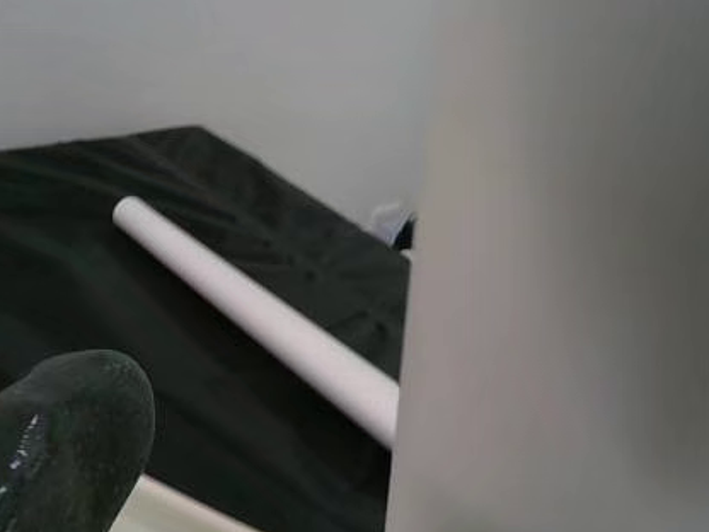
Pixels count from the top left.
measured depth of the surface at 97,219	21in
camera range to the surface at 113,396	3in
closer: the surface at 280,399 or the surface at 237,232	The surface at 280,399
